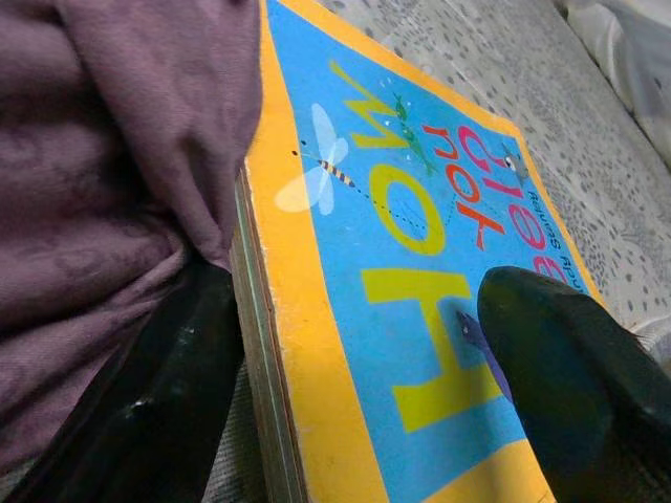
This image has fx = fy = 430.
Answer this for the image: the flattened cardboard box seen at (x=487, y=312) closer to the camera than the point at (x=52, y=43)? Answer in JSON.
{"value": null}
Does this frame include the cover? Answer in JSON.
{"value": true}
